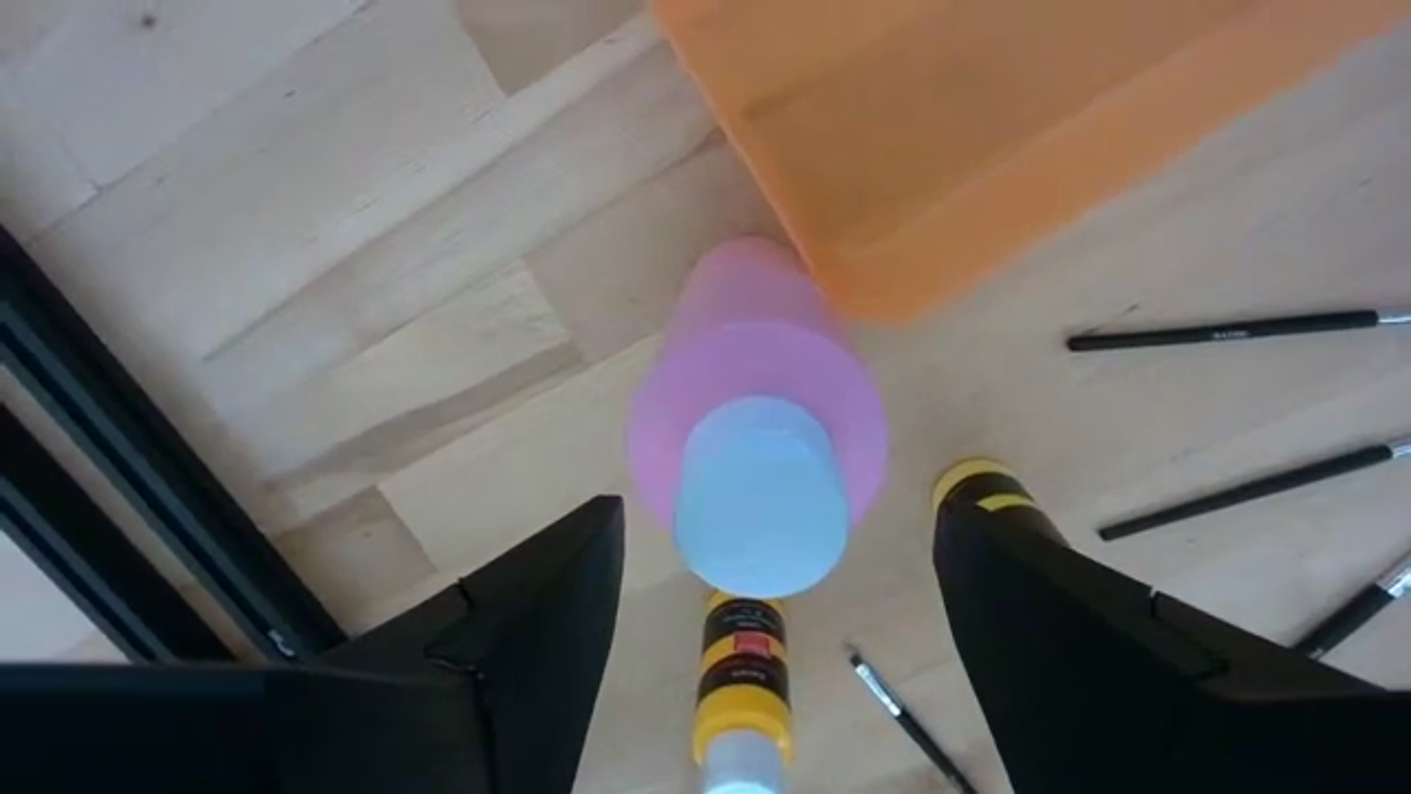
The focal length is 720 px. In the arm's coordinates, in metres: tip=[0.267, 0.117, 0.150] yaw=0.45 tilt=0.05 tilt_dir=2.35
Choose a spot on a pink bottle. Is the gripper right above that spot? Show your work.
Pink bottle: at (757, 404)
Spot straight below the gripper: (778, 528)
Error right in the picture ≈ -0.002 m
Error up in the picture ≈ 0.016 m
Picture right, in the arm's axes = (cos(yaw), sin(yaw)) = (cos(0.45), sin(0.45)) = (0.900, 0.435)
Picture up, in the arm's axes = (-sin(yaw), cos(yaw)) = (-0.435, 0.900)
Move = error right × picture right + error up × picture up = -0.002 × (0.900, 0.435) + 0.016 × (-0.435, 0.900) = (-0.009, 0.014) m
New position = tip + move = (0.267, 0.117) + (-0.009, 0.014) = (0.258, 0.131) m
Length of the move = √((-0.009)² + 0.014²) = 0.017 m
Lined up (within 0.02 m)? 0.017 < 0.02, so yes
